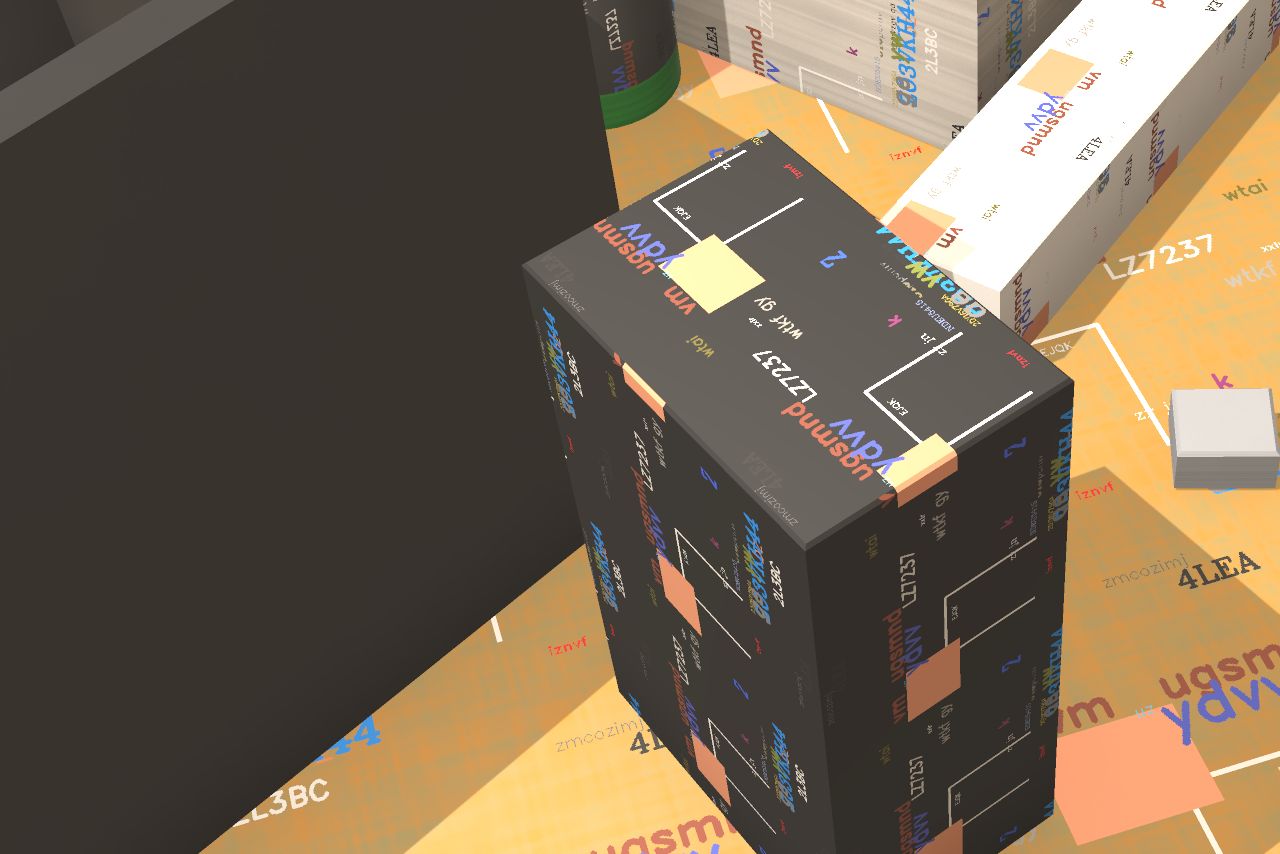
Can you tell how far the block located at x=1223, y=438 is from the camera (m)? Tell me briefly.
The depth of the block located at x=1223, y=438 is 0.567m.
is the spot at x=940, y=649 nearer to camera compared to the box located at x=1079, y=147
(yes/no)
yes
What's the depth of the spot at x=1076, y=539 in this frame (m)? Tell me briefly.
The spot at x=1076, y=539 is at a depth of 0.570m.
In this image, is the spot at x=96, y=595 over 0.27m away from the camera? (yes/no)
yes
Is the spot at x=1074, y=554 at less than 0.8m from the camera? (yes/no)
yes
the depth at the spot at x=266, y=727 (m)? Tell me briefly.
The depth of the spot at x=266, y=727 is 0.531m.
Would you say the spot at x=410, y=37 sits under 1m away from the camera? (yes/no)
yes
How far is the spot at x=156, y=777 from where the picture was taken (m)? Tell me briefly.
The camera depth at the spot at x=156, y=777 is 0.511m.
